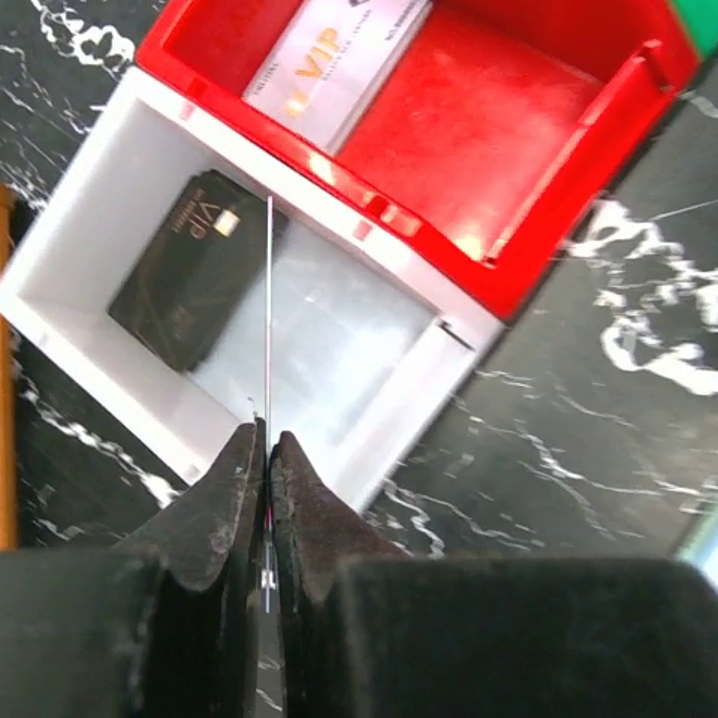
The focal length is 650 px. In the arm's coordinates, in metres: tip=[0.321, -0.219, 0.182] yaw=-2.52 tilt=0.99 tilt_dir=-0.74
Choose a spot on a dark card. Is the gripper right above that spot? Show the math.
Dark card: at (198, 268)
Where the gripper would land: (359, 431)
Error right in the image ≈ -0.087 m
Error up in the image ≈ 0.081 m
Image right, in the arm's axes = (cos(yaw), sin(yaw)) = (cos(-2.52), sin(-2.52)) = (-0.813, -0.582)
Image up, in the arm's axes = (-sin(yaw), cos(yaw)) = (0.582, -0.813)
Move = error right × image right + error up × image up = -0.087 × (-0.813, -0.582) + 0.081 × (0.582, -0.813) = (0.118, -0.015) m
Target = tip + move = (0.321, -0.219) + (0.118, -0.015) = (0.439, -0.234) m
Length of the move = √(0.118² + (-0.015)²) = 0.119 m
Lined up (within 0.02 m)? 0.119 ≥ 0.02, so no
